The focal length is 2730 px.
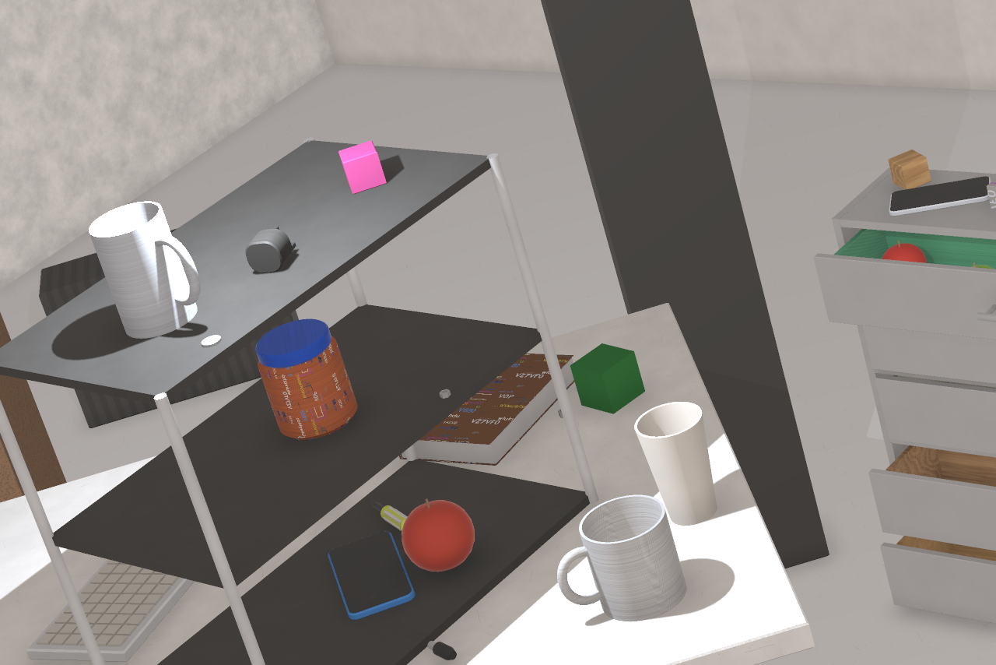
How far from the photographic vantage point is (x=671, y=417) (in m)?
2.843

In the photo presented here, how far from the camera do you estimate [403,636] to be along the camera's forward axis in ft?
9.100

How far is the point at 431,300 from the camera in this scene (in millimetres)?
5786

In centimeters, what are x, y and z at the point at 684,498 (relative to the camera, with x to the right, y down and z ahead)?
(19.2, 17.2, 281.7)

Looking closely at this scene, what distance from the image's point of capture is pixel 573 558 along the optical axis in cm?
269.1

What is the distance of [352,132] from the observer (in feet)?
22.272

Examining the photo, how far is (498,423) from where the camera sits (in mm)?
3086

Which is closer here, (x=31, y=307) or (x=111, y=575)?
(x=111, y=575)

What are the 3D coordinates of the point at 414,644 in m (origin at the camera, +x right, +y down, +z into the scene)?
(-0.084, 0.315, 2.755)

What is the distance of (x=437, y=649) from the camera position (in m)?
2.731

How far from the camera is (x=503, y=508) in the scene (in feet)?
9.684

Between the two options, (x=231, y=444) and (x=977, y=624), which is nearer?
(x=231, y=444)

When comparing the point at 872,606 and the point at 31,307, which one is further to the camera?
the point at 31,307

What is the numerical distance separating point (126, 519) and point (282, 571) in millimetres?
287

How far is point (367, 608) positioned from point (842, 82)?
142.79 inches

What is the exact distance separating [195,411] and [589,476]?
2794 millimetres

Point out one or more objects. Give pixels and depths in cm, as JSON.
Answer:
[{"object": "coin", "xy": [211, 340], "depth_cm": 253.6}, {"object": "plug", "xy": [443, 650], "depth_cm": 272.5}]

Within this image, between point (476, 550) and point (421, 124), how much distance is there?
3.897 meters
